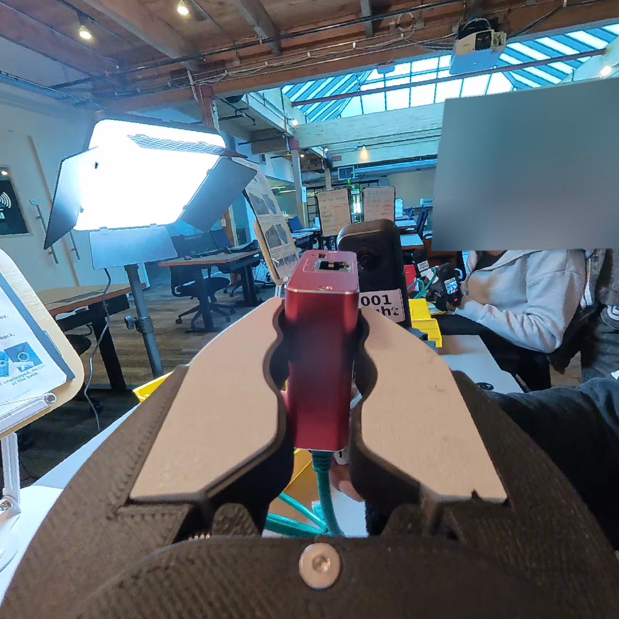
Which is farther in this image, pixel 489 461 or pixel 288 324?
pixel 288 324

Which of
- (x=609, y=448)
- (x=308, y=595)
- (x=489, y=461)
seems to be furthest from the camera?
(x=609, y=448)

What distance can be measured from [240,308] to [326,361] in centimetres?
459.9

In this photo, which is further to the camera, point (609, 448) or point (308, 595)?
point (609, 448)

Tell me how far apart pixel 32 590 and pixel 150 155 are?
62.7 cm

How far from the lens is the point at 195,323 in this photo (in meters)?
3.961

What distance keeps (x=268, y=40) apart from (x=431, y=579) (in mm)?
5281

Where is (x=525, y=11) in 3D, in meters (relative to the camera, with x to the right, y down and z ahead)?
(2.496, -3.400, 4.073)

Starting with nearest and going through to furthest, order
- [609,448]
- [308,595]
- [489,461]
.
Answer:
[308,595]
[489,461]
[609,448]

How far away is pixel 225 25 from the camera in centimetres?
459.2

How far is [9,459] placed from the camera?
42.4 cm

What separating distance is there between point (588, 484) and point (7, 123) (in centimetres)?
627.6

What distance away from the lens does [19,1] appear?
3799 millimetres

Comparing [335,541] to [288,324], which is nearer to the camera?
[335,541]

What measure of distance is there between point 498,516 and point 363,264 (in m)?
0.210

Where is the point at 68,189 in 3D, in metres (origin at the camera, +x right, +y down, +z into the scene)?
(-0.351, -0.172, 0.529)

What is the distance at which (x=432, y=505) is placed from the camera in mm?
59

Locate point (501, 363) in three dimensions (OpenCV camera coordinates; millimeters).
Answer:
(584, 169, 1003)

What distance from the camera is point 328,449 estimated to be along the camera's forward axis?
0.406 ft

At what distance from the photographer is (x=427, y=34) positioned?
441.7 cm

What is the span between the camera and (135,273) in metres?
0.793

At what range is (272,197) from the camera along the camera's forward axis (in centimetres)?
139.7

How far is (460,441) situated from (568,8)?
5.965m
